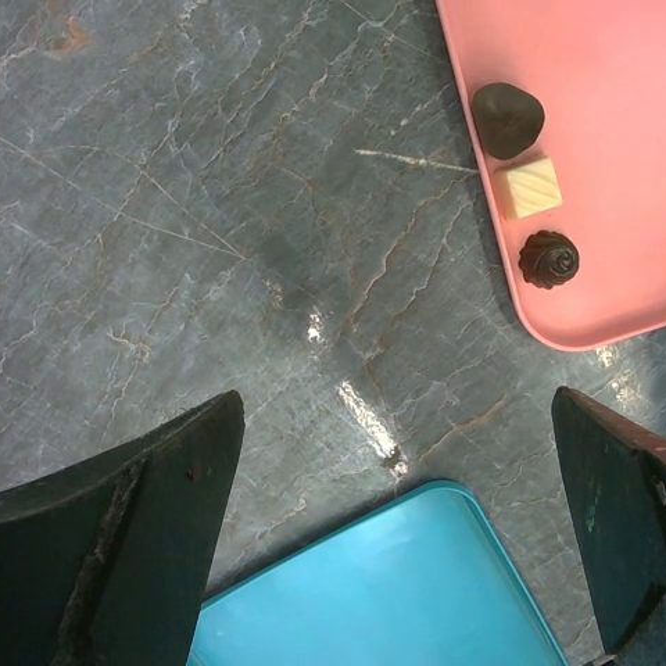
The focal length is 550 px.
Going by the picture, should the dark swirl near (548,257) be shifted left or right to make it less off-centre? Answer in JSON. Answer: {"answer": "left"}
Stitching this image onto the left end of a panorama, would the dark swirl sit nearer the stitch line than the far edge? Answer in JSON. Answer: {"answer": "yes"}
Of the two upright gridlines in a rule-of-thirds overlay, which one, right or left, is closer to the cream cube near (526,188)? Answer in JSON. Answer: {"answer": "right"}
